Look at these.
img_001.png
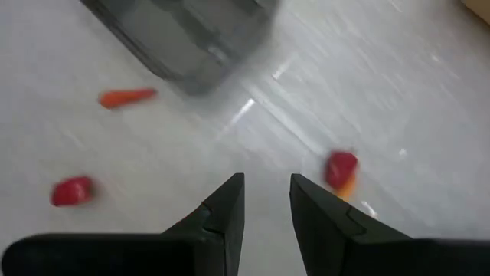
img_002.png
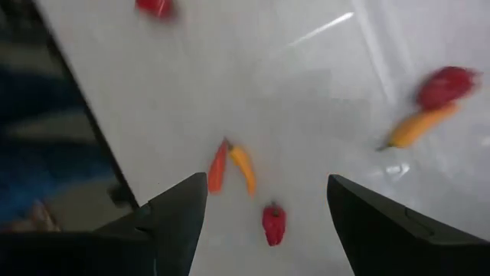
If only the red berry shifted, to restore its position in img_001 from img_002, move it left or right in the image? left
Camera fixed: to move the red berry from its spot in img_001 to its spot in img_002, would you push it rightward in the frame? yes
